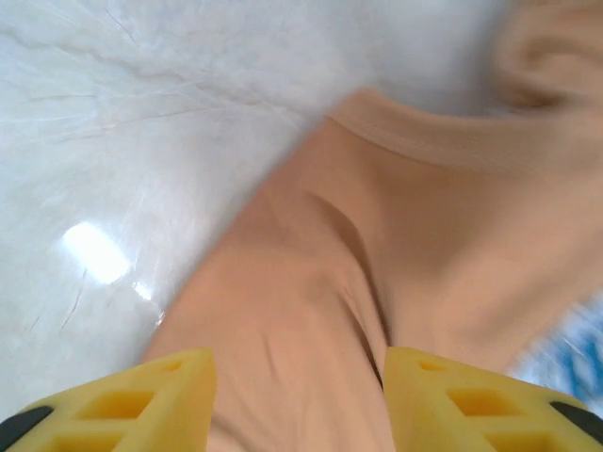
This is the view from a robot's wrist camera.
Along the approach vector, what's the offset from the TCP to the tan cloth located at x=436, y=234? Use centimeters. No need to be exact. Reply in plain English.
Along the gripper's pointing direction, the tan cloth located at x=436, y=234 lies ahead of the fingertips by 6 cm.

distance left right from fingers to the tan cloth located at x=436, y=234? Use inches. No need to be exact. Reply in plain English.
I need to move sideways to line up with the tan cloth located at x=436, y=234, and the move is 2 in to the right.

